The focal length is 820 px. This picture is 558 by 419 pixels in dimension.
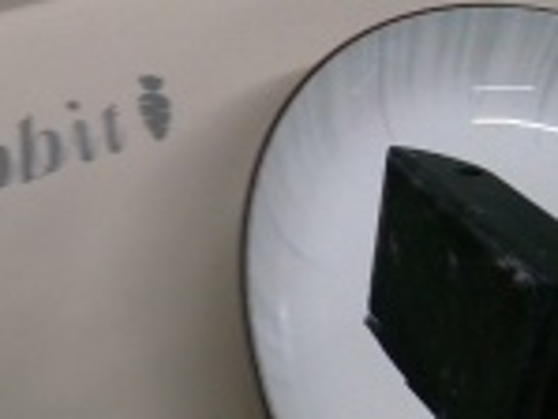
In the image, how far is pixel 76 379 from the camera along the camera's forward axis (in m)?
0.165

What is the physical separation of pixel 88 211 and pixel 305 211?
0.169 feet

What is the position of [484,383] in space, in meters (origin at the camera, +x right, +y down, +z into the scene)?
(0.021, 0.018, 0.091)

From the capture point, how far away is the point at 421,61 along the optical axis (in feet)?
0.717

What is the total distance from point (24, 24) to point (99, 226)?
61mm

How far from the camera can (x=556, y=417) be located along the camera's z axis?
8.5 cm

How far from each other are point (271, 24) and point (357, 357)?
0.100 m

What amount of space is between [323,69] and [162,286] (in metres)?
0.064

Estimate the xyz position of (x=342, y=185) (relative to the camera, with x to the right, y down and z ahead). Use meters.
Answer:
(0.014, -0.006, 0.206)

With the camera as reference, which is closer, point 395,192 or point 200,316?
point 395,192

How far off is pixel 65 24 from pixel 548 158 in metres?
0.136

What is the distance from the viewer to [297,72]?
0.230 metres

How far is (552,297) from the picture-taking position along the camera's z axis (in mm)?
82

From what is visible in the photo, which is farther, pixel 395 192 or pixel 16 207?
pixel 16 207

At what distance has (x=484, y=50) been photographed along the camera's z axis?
0.228 metres

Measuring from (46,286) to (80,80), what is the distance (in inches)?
2.28

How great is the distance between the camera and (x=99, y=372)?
6.62 inches

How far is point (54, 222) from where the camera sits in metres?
0.181

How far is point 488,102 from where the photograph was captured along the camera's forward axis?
23.2cm

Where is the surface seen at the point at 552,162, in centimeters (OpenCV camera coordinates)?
(7.2, -1.3, 24.0)
